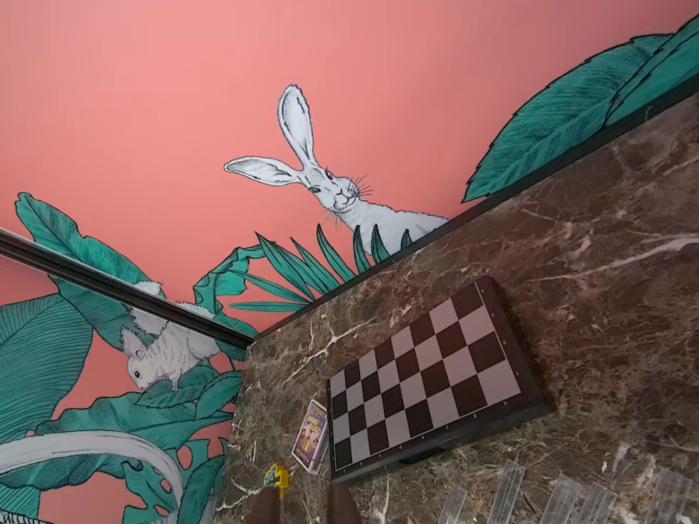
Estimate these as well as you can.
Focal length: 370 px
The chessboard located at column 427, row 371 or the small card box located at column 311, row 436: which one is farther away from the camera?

the small card box

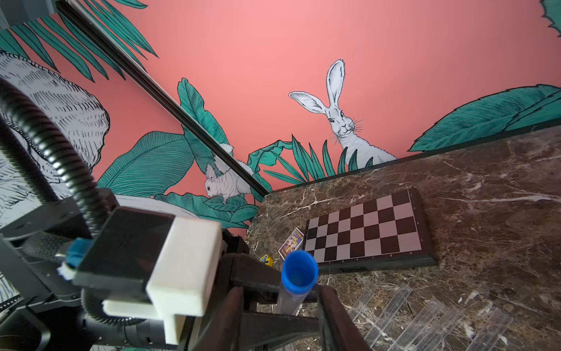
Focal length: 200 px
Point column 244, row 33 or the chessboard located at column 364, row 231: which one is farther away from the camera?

point column 244, row 33

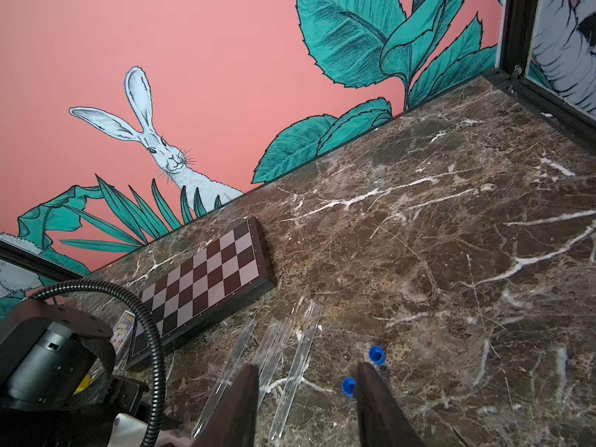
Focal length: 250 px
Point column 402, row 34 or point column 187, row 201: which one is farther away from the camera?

point column 187, row 201

